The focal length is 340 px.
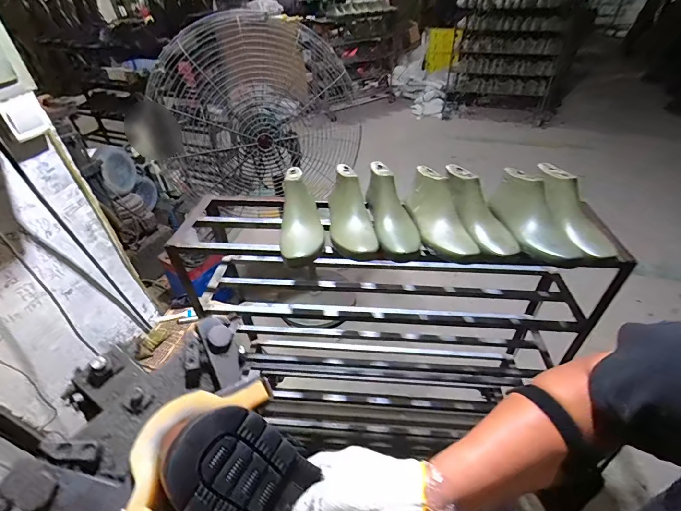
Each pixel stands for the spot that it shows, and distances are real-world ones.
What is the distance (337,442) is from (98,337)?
3.089ft

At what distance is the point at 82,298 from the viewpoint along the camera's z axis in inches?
41.47

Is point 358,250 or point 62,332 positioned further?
point 62,332

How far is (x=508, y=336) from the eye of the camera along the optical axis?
1072 millimetres

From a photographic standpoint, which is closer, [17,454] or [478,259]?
[478,259]

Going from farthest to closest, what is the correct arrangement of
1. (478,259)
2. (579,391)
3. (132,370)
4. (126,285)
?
(126,285) → (478,259) → (132,370) → (579,391)

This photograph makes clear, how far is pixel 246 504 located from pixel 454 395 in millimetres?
1346

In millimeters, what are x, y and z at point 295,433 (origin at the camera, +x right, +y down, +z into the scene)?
(-172, 687, 1325)

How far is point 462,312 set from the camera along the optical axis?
112.9cm

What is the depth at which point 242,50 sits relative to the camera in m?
1.155

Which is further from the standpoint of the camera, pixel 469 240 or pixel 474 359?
pixel 474 359

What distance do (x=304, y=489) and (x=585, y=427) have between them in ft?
0.929

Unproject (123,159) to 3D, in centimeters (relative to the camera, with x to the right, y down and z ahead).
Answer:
(-121.7, -54.1, 192.8)

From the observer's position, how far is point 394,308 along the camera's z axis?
1163 mm

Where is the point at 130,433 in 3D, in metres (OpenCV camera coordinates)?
(-0.227, 0.193, 0.373)

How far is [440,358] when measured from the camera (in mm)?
1284

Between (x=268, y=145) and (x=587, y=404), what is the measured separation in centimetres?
123.3

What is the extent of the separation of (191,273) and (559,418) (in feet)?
5.392

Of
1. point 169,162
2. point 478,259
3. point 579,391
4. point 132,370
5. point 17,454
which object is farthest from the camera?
point 169,162

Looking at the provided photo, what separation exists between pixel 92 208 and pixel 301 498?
42.22 inches

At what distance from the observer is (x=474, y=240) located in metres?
0.696

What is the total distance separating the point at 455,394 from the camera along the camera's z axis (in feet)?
4.772

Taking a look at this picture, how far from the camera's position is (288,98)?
1.236m
